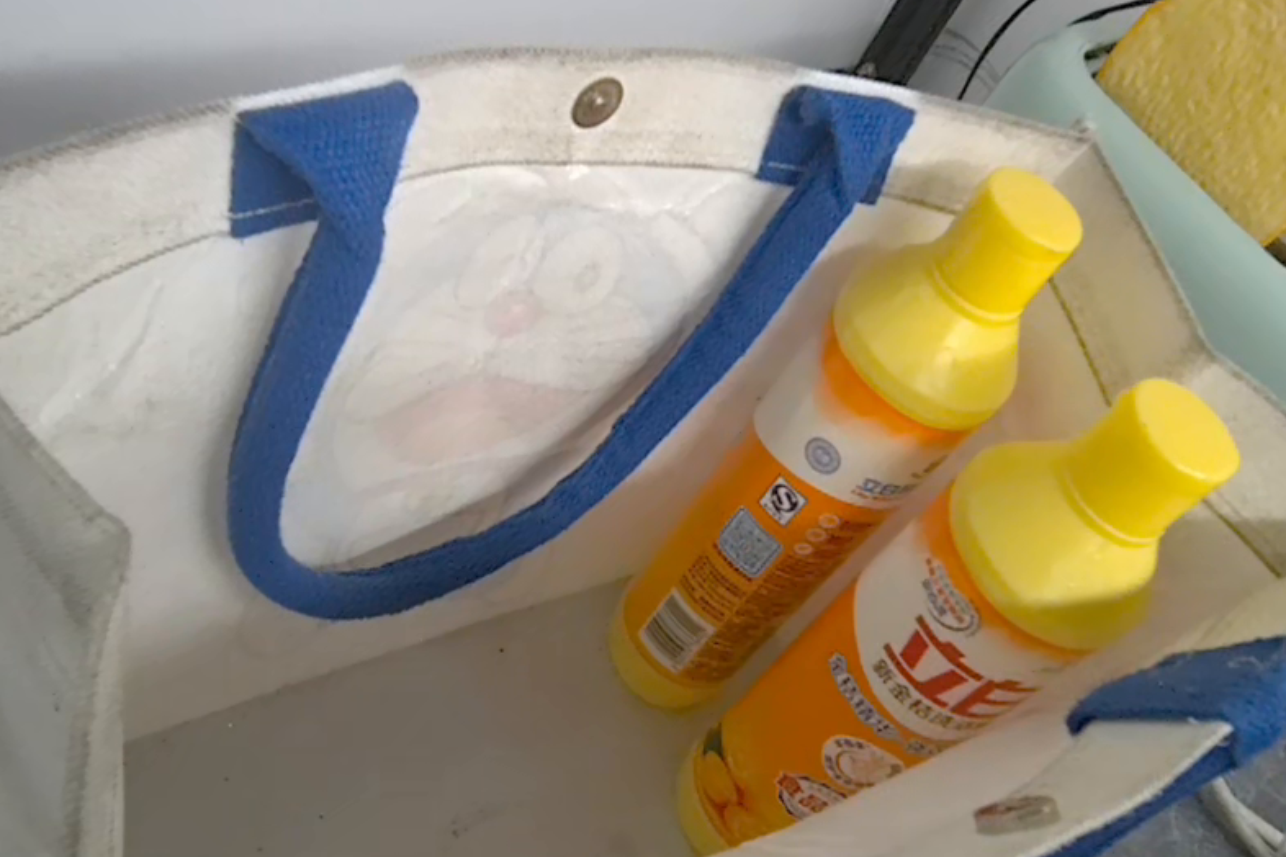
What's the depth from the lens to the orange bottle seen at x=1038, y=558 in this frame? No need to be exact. 262 mm
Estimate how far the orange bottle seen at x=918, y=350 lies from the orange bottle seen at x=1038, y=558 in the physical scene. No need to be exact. 60 mm
